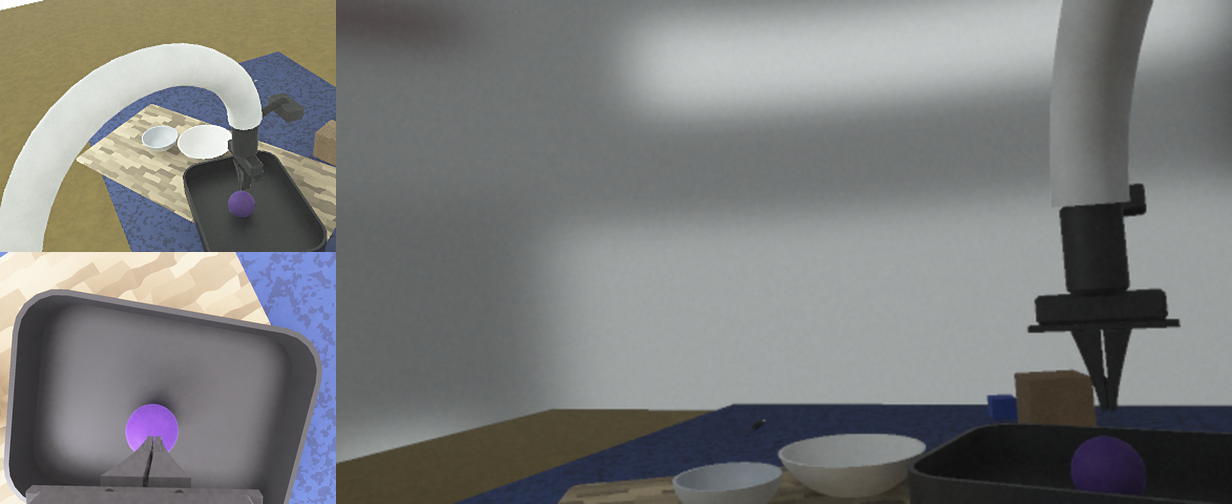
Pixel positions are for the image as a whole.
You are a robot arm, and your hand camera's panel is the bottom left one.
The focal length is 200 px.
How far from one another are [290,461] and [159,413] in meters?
0.154

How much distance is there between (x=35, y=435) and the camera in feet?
0.827

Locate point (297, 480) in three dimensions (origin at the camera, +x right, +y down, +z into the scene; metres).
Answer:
(0.169, 0.133, 0.267)

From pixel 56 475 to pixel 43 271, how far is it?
24.5cm

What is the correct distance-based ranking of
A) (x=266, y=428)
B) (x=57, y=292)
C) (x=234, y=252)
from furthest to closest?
(x=266, y=428) > (x=234, y=252) > (x=57, y=292)

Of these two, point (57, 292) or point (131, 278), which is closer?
point (57, 292)

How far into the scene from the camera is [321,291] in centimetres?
23.6

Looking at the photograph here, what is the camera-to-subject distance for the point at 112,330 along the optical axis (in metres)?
0.236

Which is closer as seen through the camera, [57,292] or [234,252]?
[57,292]

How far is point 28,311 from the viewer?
19.6 centimetres

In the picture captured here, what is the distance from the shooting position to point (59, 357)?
24.0 cm

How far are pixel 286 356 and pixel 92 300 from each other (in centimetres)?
22.3

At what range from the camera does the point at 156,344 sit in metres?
0.239

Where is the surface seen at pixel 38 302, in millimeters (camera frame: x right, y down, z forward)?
(-124, -73, 197)

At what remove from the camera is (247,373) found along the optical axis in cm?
24.4

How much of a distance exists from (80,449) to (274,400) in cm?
24.6

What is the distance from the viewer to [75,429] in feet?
0.826
